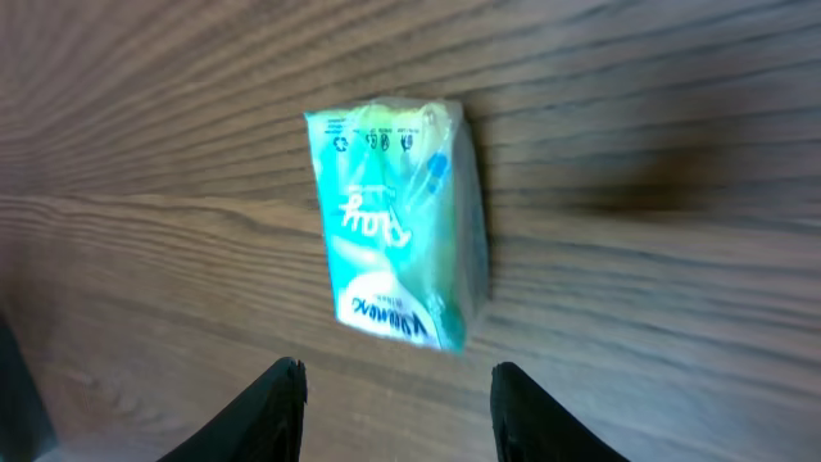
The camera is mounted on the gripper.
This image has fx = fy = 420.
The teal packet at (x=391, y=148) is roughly 0.050 m across.
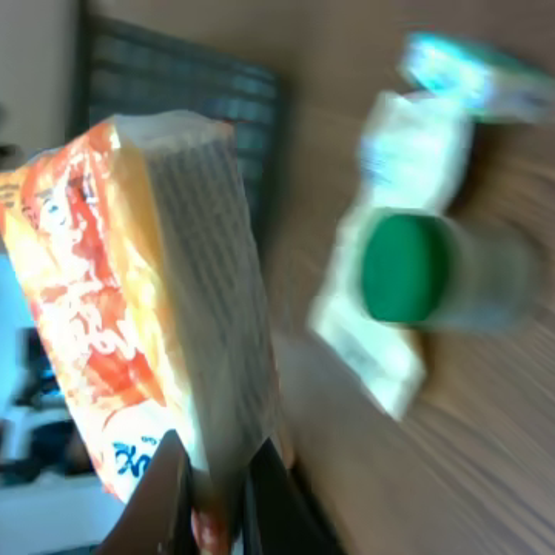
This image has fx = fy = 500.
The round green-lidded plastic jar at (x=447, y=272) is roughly 0.058 m across.
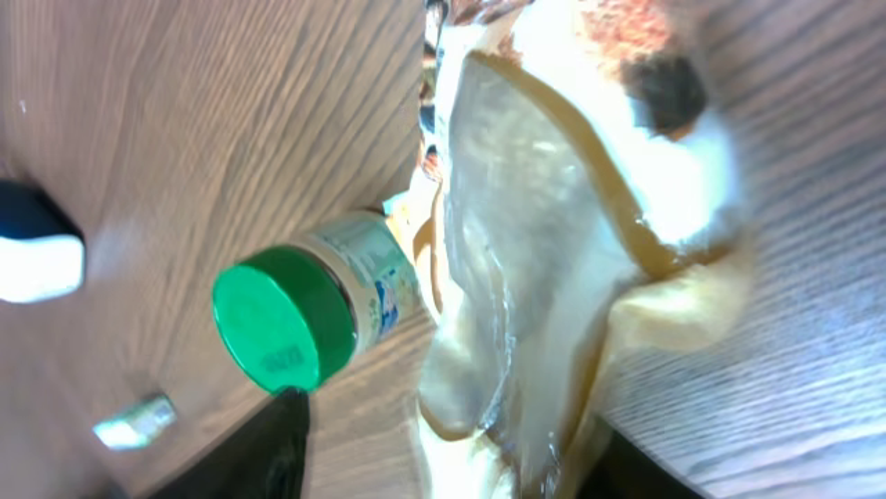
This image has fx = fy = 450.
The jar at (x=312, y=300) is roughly 0.056 m across.
